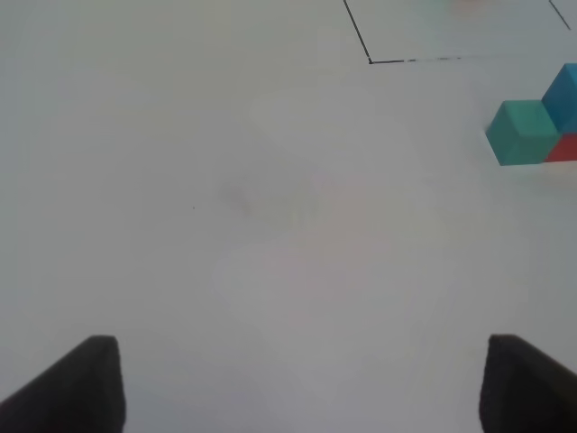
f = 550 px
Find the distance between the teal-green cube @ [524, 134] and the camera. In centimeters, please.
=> 45.2 centimeters
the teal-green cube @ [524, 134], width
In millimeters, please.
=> 58 millimeters
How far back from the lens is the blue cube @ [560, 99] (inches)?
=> 17.9 inches
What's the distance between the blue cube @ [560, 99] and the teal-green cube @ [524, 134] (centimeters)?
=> 4.2 centimeters
